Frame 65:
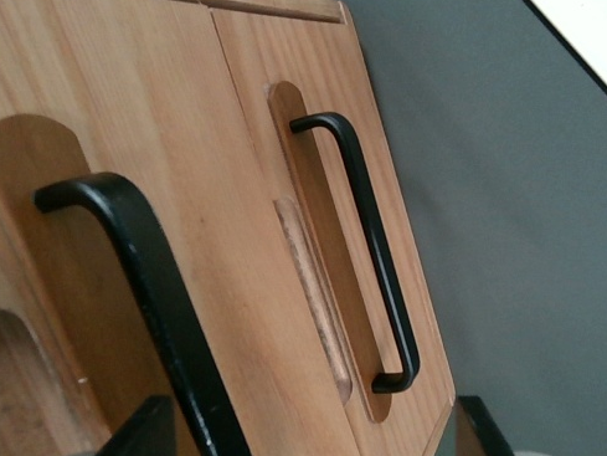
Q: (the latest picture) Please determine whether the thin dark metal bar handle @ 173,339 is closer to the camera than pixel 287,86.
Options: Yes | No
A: Yes
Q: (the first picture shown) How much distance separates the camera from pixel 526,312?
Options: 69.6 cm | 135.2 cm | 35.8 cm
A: 35.8 cm
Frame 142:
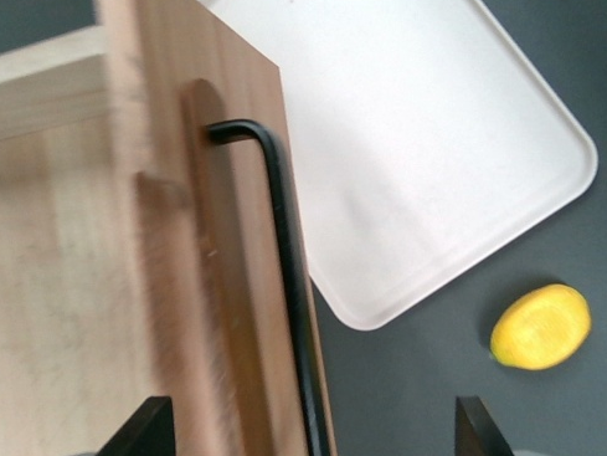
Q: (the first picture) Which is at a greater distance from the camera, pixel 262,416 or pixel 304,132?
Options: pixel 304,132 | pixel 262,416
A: pixel 304,132
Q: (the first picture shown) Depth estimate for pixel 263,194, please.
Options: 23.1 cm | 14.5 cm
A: 23.1 cm
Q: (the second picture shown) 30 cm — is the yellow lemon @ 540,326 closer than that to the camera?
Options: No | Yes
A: No
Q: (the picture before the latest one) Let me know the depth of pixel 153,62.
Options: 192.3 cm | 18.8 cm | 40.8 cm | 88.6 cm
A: 18.8 cm
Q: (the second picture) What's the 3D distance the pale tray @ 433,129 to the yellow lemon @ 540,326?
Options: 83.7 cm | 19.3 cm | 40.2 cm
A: 19.3 cm
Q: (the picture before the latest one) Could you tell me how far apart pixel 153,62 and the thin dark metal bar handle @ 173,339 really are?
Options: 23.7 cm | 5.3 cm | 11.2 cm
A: 11.2 cm
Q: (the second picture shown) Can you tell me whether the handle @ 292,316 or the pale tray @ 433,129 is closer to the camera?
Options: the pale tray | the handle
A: the handle
